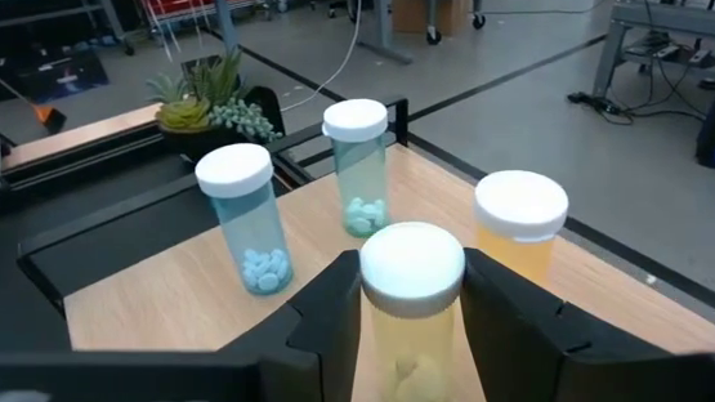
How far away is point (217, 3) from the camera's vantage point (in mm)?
2536

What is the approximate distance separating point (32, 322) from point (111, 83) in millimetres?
3423

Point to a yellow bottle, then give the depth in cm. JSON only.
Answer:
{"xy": [411, 315], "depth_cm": 9.8}

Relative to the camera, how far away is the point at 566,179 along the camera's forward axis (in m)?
1.812

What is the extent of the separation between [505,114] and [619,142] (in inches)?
23.39

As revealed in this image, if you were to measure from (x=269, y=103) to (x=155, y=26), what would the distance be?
3.875 metres

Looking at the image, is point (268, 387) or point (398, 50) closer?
point (268, 387)

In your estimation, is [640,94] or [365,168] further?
[640,94]

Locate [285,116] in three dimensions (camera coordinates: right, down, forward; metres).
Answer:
(-0.440, -0.517, 2.552)

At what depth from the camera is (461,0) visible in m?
3.337

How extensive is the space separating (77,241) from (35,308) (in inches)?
3.40

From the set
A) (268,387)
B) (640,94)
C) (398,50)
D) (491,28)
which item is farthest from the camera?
(491,28)

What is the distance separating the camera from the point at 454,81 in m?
2.749

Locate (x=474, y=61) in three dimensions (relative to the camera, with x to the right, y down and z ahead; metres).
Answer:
(0.857, -1.021, 2.998)

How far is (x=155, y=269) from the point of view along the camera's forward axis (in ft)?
0.647

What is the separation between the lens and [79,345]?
0.551 ft

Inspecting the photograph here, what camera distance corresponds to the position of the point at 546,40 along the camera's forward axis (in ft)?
10.508

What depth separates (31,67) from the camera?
3147mm
